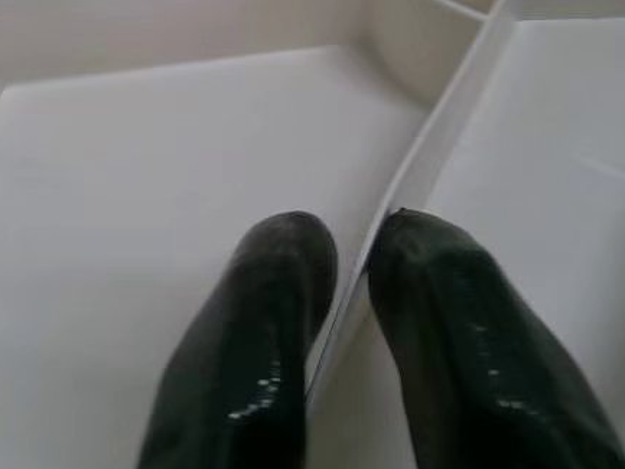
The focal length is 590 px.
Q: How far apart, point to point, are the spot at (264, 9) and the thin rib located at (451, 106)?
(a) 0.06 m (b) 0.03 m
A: (a) 0.06 m
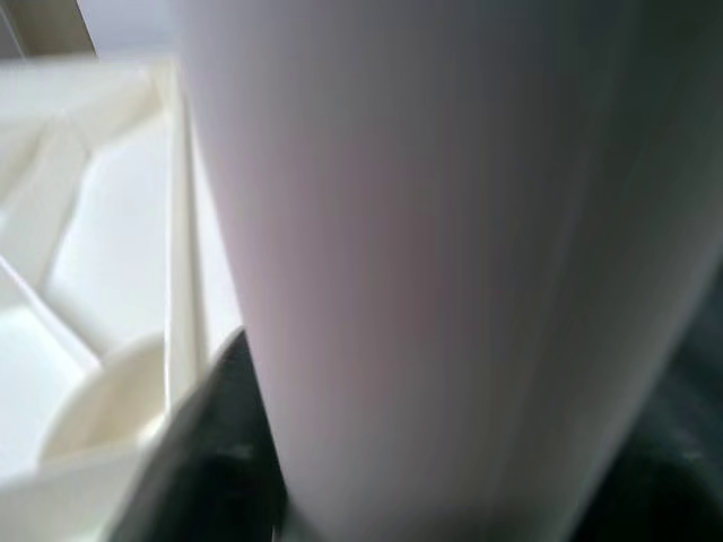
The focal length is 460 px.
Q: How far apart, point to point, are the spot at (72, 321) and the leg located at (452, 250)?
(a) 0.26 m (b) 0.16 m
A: (b) 0.16 m
